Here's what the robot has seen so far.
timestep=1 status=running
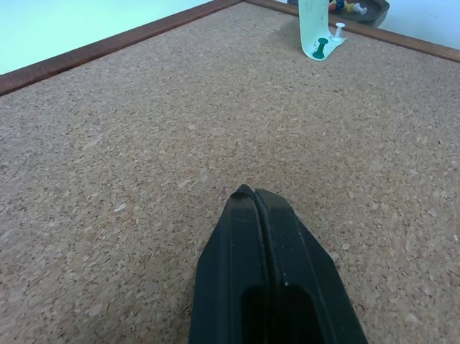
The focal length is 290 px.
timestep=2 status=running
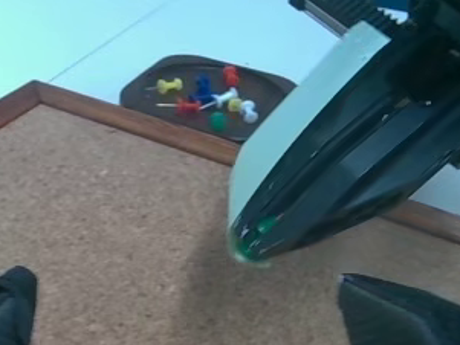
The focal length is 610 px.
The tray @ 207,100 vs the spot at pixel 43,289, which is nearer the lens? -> The spot at pixel 43,289 is nearer the lens.
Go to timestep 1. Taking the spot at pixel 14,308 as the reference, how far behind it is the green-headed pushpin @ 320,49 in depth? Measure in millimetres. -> Just about 115 mm.
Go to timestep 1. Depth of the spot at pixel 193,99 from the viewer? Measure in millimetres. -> That's 159 mm.
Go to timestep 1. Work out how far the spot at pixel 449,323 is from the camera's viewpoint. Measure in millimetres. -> It's roughly 86 mm from the lens.
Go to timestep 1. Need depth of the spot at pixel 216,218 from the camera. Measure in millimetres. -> 107 mm.
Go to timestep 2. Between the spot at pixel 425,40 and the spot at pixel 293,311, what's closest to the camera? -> The spot at pixel 425,40 is nearer.
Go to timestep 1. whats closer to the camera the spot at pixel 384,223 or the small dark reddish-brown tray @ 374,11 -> Going with the spot at pixel 384,223.
